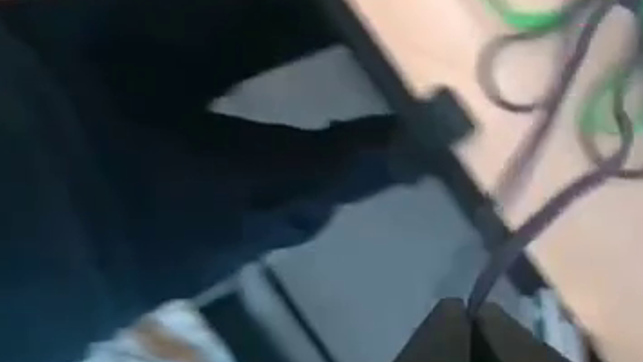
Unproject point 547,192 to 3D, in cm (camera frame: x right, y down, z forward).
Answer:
(9.6, 0.5, 23.8)

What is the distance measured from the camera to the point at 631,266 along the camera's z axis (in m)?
0.222

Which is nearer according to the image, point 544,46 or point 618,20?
point 618,20

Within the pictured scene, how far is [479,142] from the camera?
253mm

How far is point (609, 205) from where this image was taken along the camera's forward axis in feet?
0.718

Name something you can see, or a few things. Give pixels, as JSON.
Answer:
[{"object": "dark rubber band", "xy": [566, 87]}]

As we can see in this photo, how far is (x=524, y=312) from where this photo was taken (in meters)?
0.271

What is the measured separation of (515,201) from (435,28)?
8.2 centimetres

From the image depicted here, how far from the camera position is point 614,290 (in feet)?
0.760

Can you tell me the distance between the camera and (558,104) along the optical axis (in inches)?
8.64

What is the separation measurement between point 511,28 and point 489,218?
0.088 meters

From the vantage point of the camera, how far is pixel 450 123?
25.7 cm

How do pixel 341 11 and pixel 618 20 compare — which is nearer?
pixel 618 20

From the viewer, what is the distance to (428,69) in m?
0.258

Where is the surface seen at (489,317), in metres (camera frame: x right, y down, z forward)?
(0.027, 0.022, 0.091)

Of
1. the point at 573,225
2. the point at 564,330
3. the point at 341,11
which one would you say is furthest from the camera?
the point at 341,11

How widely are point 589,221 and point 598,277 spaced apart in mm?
27

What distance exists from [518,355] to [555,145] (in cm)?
17.0
